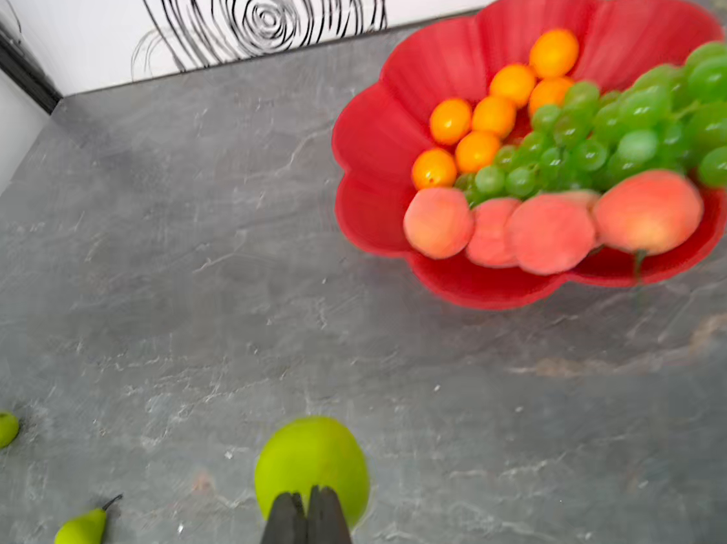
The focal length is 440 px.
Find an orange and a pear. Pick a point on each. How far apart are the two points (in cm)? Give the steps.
Orange: pixel (556, 51), depth: about 31.1 cm
Pear: pixel (77, 540), depth: about 29.7 cm
Offset across the image: about 46.3 cm
Depth offset = 31.1 - 29.7 = 1.4 cm
Total distance = sqrt(offset across the image^2 + depth offset^2) = sqrt(46.3^2 + 1.4^2) = 46.3 cm
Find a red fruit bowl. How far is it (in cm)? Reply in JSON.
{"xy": [637, 32], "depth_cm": 29.2}
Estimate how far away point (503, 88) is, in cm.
33.0
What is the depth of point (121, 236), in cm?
47.3
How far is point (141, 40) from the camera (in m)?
0.622
